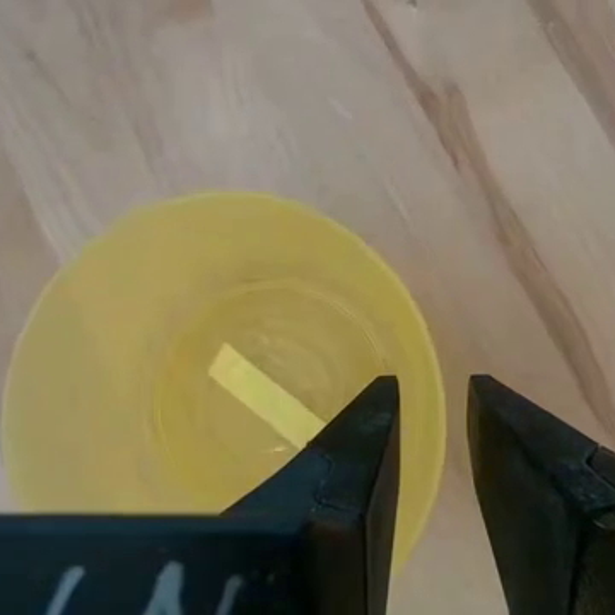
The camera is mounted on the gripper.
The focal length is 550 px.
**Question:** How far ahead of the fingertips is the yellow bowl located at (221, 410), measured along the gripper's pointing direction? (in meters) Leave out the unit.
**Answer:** 0.066

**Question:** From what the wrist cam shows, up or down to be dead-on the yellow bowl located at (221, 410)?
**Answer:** down

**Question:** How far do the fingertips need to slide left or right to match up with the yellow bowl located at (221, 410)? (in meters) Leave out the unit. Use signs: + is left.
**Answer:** 0.066

